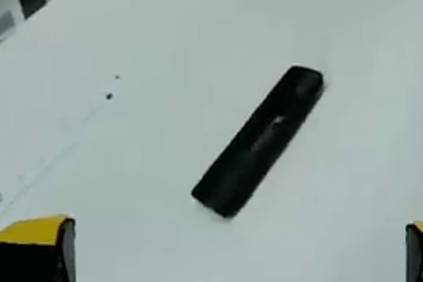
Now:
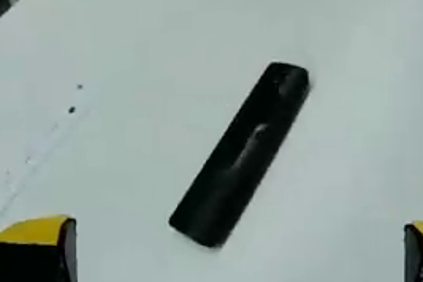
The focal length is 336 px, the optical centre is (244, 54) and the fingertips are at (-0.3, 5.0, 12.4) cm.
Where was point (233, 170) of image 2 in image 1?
[252, 153]
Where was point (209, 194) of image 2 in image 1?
[229, 172]
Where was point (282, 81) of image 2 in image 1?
[300, 82]
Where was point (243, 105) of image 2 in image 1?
[264, 100]
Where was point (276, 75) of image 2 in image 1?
[295, 76]
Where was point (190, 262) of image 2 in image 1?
[205, 232]
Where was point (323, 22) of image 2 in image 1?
[342, 35]
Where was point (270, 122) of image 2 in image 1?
[286, 115]
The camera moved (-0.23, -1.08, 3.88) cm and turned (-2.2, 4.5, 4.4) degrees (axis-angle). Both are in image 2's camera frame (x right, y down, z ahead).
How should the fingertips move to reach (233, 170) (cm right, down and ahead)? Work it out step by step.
In image 1: (252, 153)
Lens distortion: small
Corrected for the turn = (252, 153) rotated by (2.2, -4.5, -4.4) degrees = (233, 139)
Shift in y = 139 - 170 = -31 px
Pixels from centre = 139 - 54 = 85 px
Depth = (focal length * move down - pixels from centre * move ahead) / shift = (336 * (-1.08) - 85 * 3.88) / (-31) = (-362.88 - 329.8) / (-31) = -692.68 / (-31) = 22.3 cm
Right of the camera ≈ -0.8 cm
Down from the camera ≈ 8.0 cm
Offset = (right, down, depth) - fingertips = (-0.8, 8.0, 22.3) - (-0.3, 5.0, 12.4) = (-0.5, 3.0, 9.9) cm
Between the fingers? no
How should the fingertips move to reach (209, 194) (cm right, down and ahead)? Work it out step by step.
In image 1: (229, 172)
Lens distortion: too large to triangulate
Estimated depth ≈ 21.6 cm
Right of the camera ≈ -2.4 cm
Down from the camera ≈ 9.6 cm
Offset = (right, down, depth) - fingertips = (-2.4, 9.6, 21.6) - (-0.3, 5.0, 12.4) = (-2.1, 4.6, 9.2) cm
Between the fingers? no
